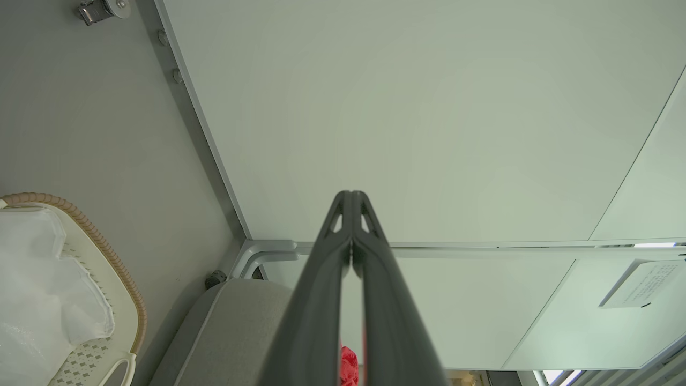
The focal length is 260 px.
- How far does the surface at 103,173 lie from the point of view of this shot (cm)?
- 48.8cm
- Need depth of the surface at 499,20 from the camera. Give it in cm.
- 50.7cm
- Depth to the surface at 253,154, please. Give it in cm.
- 72.6cm
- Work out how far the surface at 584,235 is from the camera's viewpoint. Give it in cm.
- 78.5cm
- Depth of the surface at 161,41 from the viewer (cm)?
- 62.4cm
